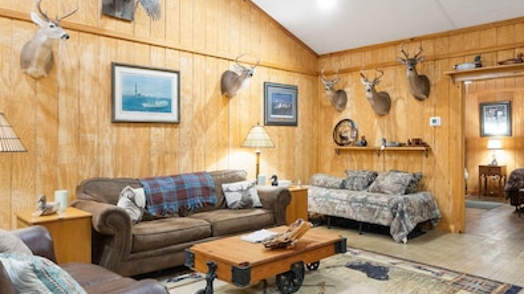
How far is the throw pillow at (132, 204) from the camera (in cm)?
384.8
